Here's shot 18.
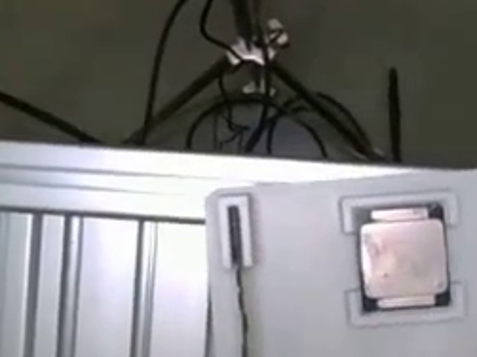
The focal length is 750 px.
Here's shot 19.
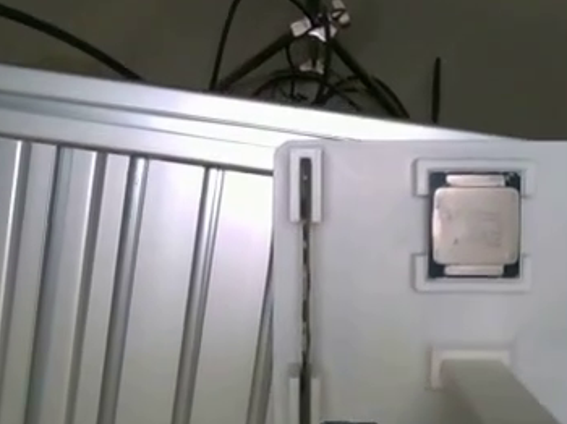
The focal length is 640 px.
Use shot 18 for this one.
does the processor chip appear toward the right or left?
Right.
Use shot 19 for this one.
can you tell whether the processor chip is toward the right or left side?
Right.
